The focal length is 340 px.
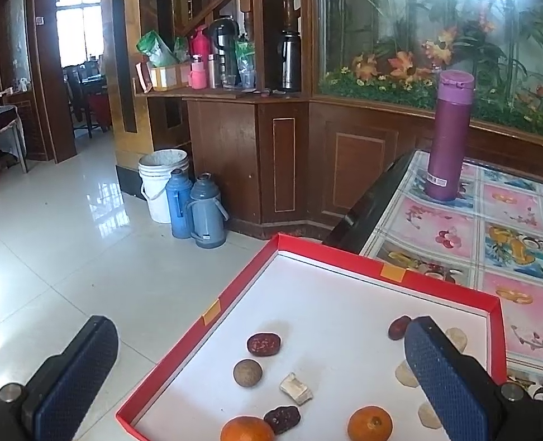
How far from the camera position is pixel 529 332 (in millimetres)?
285

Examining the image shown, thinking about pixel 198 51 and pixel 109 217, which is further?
pixel 109 217

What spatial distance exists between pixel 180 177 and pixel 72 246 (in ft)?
2.58

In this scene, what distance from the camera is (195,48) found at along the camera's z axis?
1.76 m

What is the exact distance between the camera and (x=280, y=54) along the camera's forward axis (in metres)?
1.55

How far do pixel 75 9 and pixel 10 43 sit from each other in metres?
1.15

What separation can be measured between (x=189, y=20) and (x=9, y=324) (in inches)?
79.71

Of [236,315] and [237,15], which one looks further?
[237,15]

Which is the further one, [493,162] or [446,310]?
[493,162]

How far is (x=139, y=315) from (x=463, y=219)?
126.3 cm

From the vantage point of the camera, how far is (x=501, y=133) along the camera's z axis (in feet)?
3.68

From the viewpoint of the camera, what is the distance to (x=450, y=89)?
46.9 cm

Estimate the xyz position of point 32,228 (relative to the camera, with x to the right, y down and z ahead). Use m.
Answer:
(-1.613, 0.058, 1.928)

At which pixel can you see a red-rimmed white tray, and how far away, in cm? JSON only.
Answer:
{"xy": [382, 272], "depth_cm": 34.8}

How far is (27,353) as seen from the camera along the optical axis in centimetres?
108.4

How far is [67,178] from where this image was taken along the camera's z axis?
2.66m

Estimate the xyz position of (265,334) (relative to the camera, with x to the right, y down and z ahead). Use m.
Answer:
(-0.005, 0.094, 0.276)

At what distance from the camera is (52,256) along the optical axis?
1665 mm

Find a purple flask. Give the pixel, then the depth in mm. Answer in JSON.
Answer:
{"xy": [449, 134], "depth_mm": 504}
